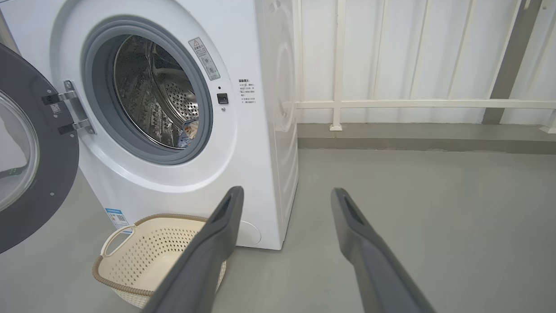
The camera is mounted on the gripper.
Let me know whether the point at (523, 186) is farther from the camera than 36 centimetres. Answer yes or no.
Yes
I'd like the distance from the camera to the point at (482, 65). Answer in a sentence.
It's roughly 100.0 centimetres from the lens.
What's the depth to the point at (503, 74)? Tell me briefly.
Roughly 99.1 centimetres from the viewpoint.
